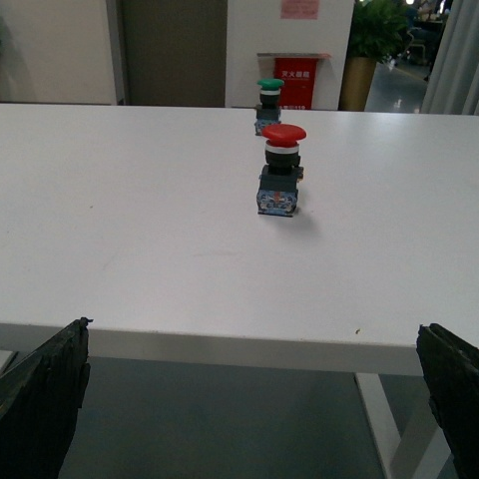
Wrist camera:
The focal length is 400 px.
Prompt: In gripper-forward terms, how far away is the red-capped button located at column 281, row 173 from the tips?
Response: roughly 0.26m

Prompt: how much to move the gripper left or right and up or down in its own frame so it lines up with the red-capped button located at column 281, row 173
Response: 0.05m to the right; 0.05m down

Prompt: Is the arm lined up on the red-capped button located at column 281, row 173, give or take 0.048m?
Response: no

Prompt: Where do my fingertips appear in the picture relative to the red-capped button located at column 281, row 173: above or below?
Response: below

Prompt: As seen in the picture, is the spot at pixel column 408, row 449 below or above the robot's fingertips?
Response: below

